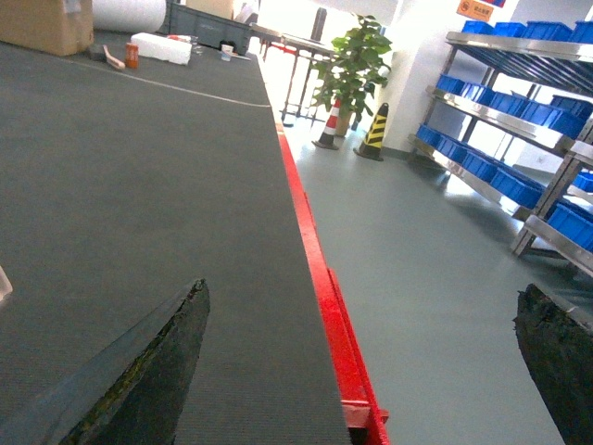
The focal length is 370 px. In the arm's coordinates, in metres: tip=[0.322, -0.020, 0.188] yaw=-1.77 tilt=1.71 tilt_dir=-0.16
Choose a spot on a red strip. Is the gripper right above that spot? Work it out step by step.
Red strip: at (320, 269)
Where the gripper would land: below the image
Gap right in the image ~ 0.059 m
Gap up in the image ~ 0.396 m
Image right, in the arm's axes = (cos(yaw), sin(yaw)) = (cos(-1.77), sin(-1.77)) = (-0.198, -0.980)
Image up, in the arm's axes = (-sin(yaw), cos(yaw)) = (0.980, -0.198)
Move = gap right * image right + gap up * image up = 0.059 * (-0.198, -0.980) + 0.396 * (0.980, -0.198) = (0.376, -0.136) m
Target = tip + move = (0.322, -0.020) + (0.376, -0.136) = (0.698, -0.156) m
Length of the move = sqrt(0.376**2 + (-0.136)**2) = 0.400 m
Lined up (within 0.02 m)? 0.400 >= 0.02, so no
